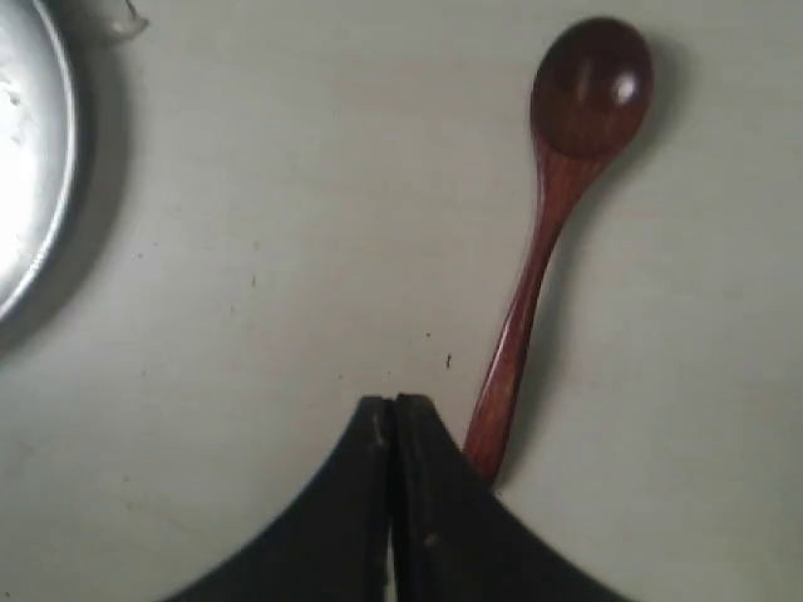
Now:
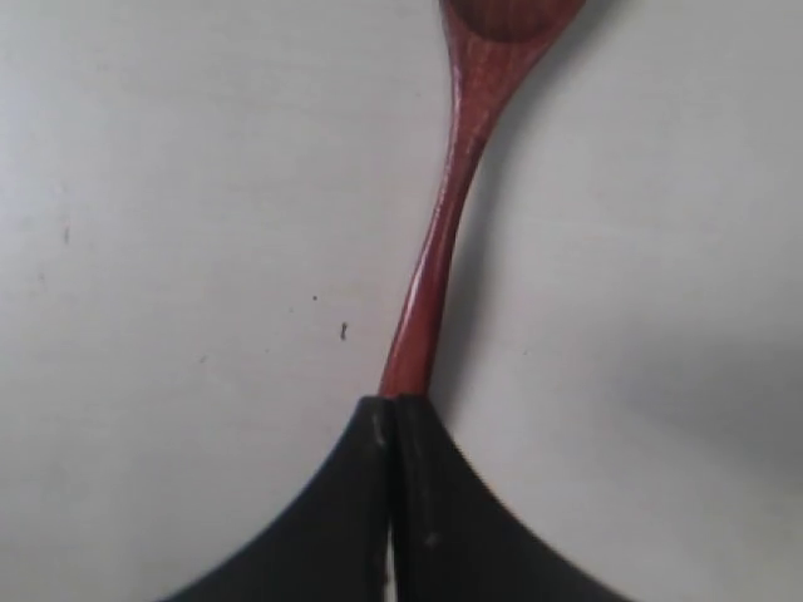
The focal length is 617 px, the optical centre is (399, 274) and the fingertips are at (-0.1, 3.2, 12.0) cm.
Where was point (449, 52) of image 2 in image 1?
[537, 165]
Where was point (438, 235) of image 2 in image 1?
[525, 291]
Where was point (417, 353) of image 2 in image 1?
[505, 383]
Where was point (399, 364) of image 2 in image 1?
[492, 388]
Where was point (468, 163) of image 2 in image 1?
[550, 241]
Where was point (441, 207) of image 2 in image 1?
[527, 271]
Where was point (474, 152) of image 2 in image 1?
[554, 232]
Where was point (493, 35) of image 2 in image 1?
[569, 154]
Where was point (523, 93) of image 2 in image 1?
[593, 194]
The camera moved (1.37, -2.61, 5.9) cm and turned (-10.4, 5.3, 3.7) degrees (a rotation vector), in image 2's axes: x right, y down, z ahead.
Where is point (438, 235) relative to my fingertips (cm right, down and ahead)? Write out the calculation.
Match in image 1: (525, 291)
Lens distortion: small
Corrected for the turn = (525, 291) rotated by (10.4, -5.3, -3.7) degrees = (465, 172)
Parallax in y = 172 − 235 = -63 px
Pixels from centre = 172 − 274 = -102 px
Depth = (focal length × move down − pixels from centre × move ahead) ÷ parallax = (617 × (-2.61) − (-102) × 5.9) ÷ (-63) = (-1610.37 − (-601.8)) ÷ (-63) = -1008.57 ÷ (-63) = 16.0 cm
Right of the camera = (x − centre x) × depth ÷ focal length = (438 − 399) × 16.0 ÷ 617 = 1.0 cm
Down from the camera = (y − centre y) × depth ÷ focal length = (235 − 274) × 16.0 ÷ 617 = -1.0 cm
Offset = (right, down, depth) − fingertips = (1.0, -1.0, 16.0) − (-0.1, 3.2, 12.0) = (1.1, -4.2, 4.0) cm
Between the fingers? no
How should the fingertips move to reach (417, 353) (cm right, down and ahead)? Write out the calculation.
Match in image 1: (505, 383)
Lens distortion: small
Corrected for the turn = (505, 383) rotated by (10.4, -5.3, -3.7) degrees = (449, 264)
Parallax in y = 264 − 353 = -89 px
Pixels from centre = 264 − 274 = -10 px
Depth = (focal length × move down − pixels from centre × move ahead) ÷ parallax = (617 × (-2.61) − (-10) × 5.9) ÷ (-89) = (-1610.37 − (-59)) ÷ (-89) = -1551.37 ÷ (-89) = 17.4 cm
Right of the camera = (x − centre x) × depth ÷ focal length = (417 − 399) × 17.4 ÷ 617 = 0.5 cm
Down from the camera = (y − centre y) × depth ÷ focal length = (353 − 274) × 17.4 ÷ 617 = 2.2 cm
Offset = (right, down, depth) − fingertips = (0.5, 2.2, 17.4) − (-0.1, 3.2, 12.0) = (0.6, -1.0, 5.4) cm
Between the fingers? no
